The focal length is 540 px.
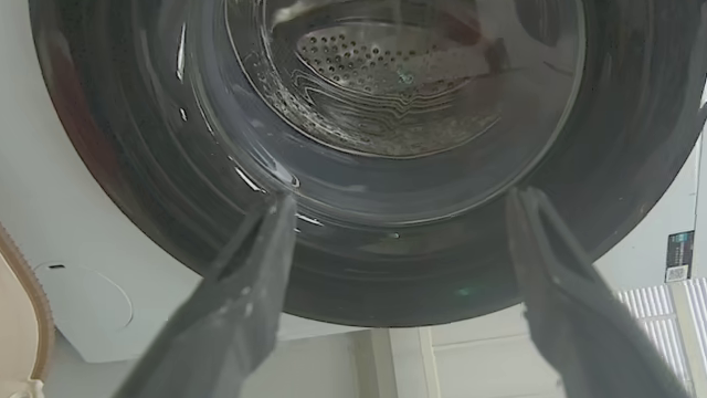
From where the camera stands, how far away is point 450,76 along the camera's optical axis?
1.567 feet

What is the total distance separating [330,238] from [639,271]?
0.31 m

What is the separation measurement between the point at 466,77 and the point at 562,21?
10.0 centimetres

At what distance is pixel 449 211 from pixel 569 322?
421mm

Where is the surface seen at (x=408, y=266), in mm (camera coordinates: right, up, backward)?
(50, -63, -503)

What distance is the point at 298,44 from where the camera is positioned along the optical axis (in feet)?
1.58

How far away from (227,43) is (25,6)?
0.15m

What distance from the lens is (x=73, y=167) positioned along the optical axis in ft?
1.71

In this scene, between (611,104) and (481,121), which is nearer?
(611,104)

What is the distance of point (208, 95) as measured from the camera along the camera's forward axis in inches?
18.40

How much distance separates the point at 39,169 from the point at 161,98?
0.569 feet

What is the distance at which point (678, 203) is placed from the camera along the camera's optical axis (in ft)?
1.56

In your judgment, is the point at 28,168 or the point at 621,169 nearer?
the point at 621,169

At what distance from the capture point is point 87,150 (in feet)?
1.49

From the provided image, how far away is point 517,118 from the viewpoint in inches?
18.25

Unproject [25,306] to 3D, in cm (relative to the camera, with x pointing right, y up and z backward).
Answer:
(-28.2, -9.3, -50.0)

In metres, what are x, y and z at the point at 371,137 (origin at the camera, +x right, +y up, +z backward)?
(0.017, 0.059, -0.528)

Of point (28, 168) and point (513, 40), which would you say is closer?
point (513, 40)

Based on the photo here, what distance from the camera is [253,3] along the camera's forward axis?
1.484 feet

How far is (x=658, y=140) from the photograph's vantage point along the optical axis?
39.4 centimetres

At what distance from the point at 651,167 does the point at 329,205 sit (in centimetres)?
27.8
